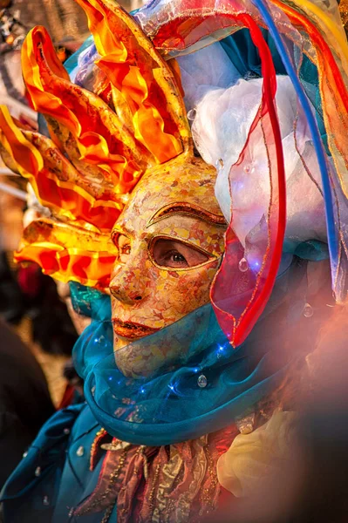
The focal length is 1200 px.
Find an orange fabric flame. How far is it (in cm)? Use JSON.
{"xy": [66, 253], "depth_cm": 129.0}
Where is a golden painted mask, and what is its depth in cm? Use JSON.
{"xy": [164, 258], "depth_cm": 111.5}
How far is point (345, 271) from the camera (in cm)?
97.9
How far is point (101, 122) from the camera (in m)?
1.22
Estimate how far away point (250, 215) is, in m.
1.00
